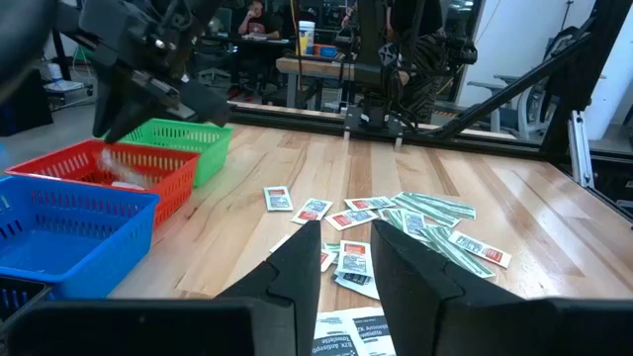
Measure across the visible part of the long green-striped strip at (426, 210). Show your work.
Actual size ≈ 8.7 cm
Edge pixels: (395, 196), (456, 224)
Apparent size = √((456 - 395)² + (224 - 196)²) = 67 px
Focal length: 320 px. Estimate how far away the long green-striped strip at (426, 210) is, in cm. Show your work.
Depth = focal length · actual size / apparent size = 320 · 8.7 / 67 = 41.6 cm
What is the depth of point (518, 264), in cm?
33.8
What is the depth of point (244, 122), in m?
0.71
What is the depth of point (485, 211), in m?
0.44
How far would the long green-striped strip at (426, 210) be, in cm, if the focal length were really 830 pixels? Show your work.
Depth = focal length · actual size / apparent size = 830 · 8.7 / 67 = 107.8 cm
